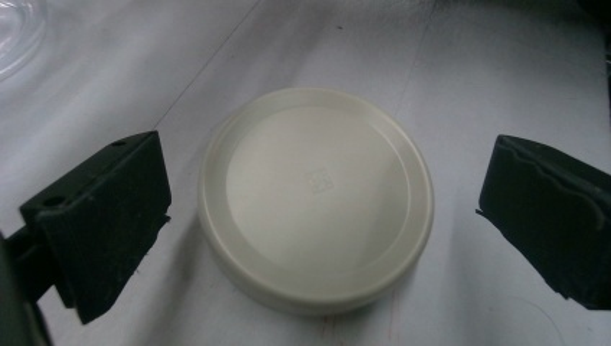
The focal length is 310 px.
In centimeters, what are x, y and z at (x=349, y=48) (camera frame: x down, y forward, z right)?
(-6.8, 17.1, 2.4)

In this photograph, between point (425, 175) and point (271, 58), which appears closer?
point (425, 175)

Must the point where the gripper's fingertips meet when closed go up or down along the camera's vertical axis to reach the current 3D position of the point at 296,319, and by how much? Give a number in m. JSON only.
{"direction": "down", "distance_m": 0.055}

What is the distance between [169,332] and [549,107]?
212 millimetres

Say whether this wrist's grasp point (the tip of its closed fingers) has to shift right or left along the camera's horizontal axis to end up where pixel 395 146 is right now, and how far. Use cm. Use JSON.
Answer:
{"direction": "right", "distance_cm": 3.1}

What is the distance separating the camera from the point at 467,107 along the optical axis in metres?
0.163

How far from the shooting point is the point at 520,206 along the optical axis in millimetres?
76

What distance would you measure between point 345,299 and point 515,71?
6.74 inches

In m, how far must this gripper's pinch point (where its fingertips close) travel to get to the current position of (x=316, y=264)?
0.035

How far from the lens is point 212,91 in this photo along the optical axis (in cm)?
14.6

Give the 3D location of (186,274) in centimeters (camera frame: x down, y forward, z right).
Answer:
(3.6, 11.0, -4.2)

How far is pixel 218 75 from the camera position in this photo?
15.1 centimetres

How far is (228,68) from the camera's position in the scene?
154 millimetres

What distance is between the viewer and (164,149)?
0.130 m

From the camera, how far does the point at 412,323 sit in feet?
0.372

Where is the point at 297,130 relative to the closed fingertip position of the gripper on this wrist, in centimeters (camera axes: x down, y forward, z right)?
(-1.2, 1.4, -0.8)

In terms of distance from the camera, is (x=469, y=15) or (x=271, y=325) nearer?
(x=271, y=325)

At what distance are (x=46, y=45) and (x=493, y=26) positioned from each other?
0.250 metres

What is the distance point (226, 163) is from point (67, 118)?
0.078 metres

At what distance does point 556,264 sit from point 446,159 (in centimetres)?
8.4

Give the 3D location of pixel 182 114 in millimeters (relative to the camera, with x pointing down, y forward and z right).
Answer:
(-26, 139, -55)

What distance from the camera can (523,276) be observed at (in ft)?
0.416

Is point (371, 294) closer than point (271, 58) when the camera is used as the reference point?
Yes

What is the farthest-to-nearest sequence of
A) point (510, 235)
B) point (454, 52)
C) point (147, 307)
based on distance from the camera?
point (454, 52), point (147, 307), point (510, 235)

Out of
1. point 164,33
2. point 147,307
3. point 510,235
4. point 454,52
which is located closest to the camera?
point 510,235

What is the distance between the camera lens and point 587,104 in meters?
0.177

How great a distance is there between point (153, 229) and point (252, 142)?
2.02 inches
